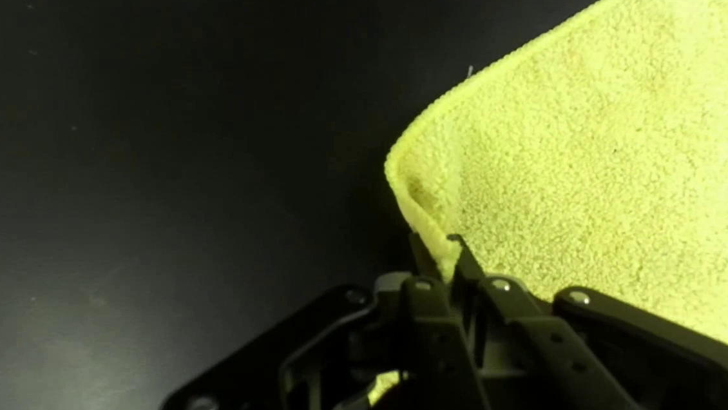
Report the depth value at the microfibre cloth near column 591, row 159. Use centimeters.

~18.1 cm

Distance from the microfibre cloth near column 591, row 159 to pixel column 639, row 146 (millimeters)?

~19 mm

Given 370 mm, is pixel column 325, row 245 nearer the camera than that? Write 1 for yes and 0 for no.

1

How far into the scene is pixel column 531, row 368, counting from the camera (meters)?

~0.095 m

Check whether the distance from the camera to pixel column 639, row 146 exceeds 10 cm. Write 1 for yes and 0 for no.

1

